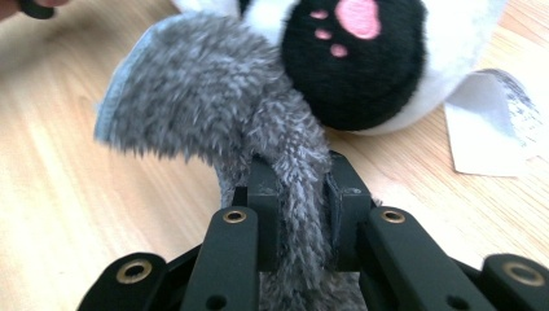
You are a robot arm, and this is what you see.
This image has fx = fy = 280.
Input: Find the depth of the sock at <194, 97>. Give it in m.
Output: 0.090 m
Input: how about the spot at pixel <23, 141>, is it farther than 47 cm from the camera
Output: No
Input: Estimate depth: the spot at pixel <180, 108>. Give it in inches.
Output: 3.6 in
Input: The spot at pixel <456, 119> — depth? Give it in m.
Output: 0.179 m
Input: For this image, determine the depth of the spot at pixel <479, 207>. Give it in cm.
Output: 15.6 cm
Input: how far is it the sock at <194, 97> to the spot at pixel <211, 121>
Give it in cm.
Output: 0.9 cm
